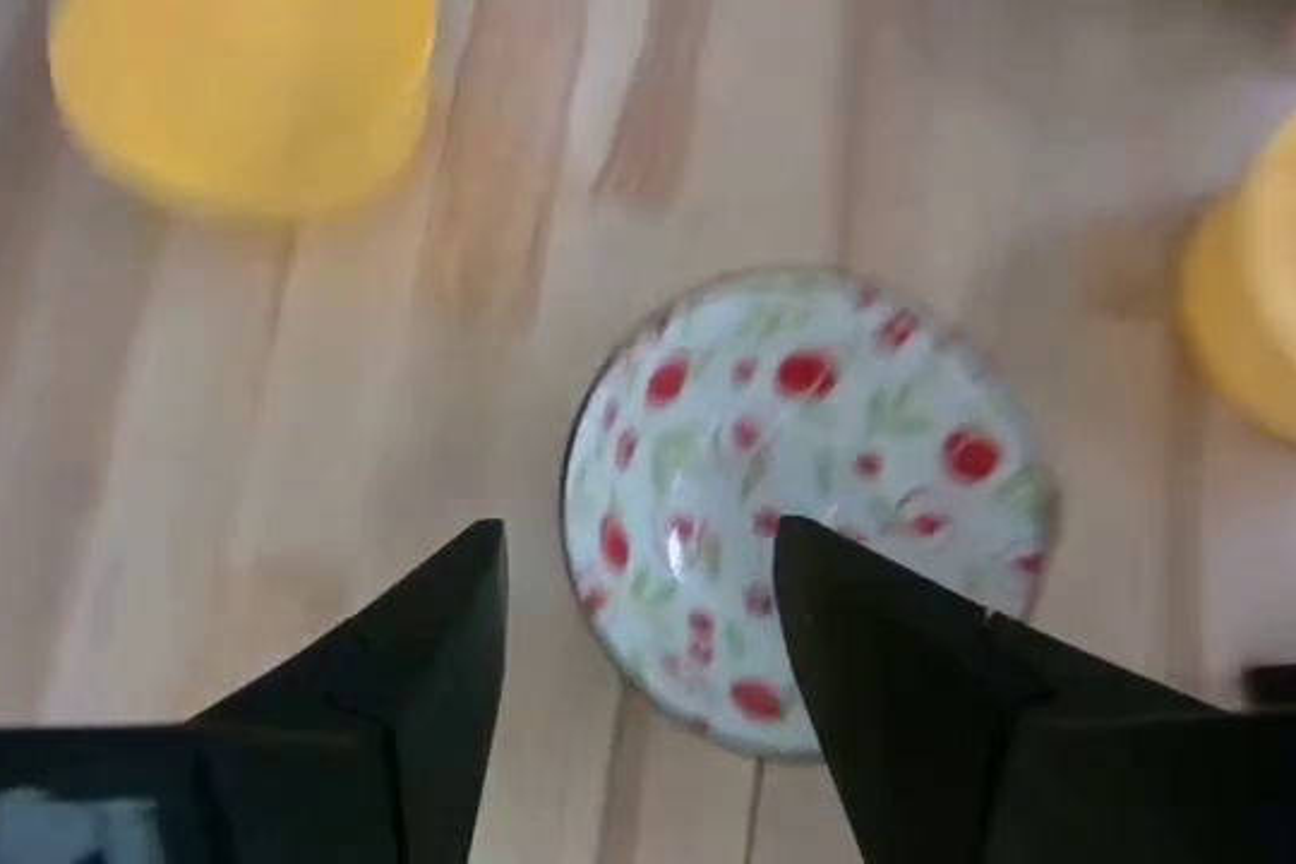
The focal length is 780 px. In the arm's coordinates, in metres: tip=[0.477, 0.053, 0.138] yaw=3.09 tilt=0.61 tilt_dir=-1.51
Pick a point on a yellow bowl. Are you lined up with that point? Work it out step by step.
Yellow bowl: pixel (243, 106)
Going straight down, the gripper lands at: (652, 600)
Gap right in the image ≈ -0.129 m
Gap up in the image ≈ 0.153 m
Image right, in the arm's axes = (cos(yaw), sin(yaw)) = (cos(3.09), sin(3.09)) = (-0.999, 0.052)
Image up, in the arm's axes = (-sin(yaw), cos(yaw)) = (-0.052, -0.999)
Move = gap right × image right + gap up × image up = -0.129 × (-0.999, 0.052) + 0.153 × (-0.052, -0.999) = (0.121, -0.160) m
Target = tip + move = (0.477, 0.053) + (0.121, -0.160) = (0.598, -0.107) m
Length of the move = √(0.121² + (-0.160)²) = 0.201 m
Lined up (within 0.02 m)? 0.201 ≥ 0.02, so no
